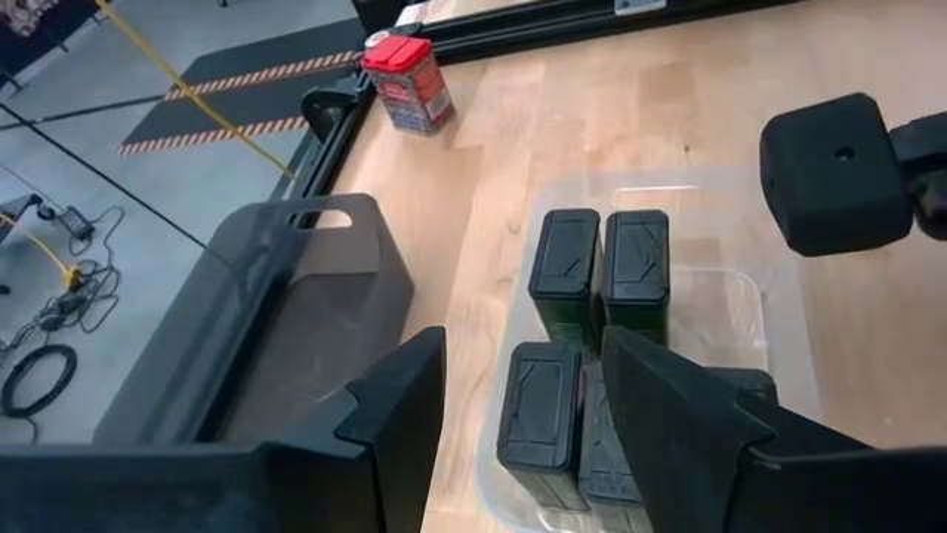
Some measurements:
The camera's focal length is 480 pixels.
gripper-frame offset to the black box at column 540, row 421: Right 16 mm, down 72 mm and forward 71 mm
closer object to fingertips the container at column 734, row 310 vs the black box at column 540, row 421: The black box
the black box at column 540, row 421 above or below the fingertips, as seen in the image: Below
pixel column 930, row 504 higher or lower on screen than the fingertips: Lower
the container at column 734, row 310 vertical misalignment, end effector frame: Down 68 mm
